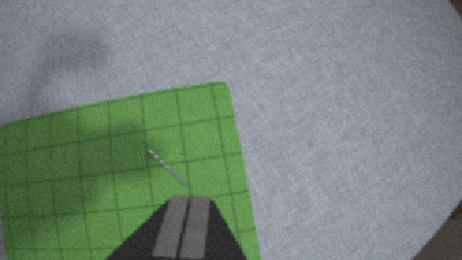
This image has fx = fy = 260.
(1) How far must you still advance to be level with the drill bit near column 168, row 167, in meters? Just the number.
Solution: 0.152
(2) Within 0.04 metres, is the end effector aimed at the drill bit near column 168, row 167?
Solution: nope
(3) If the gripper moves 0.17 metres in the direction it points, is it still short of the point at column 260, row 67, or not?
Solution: yep
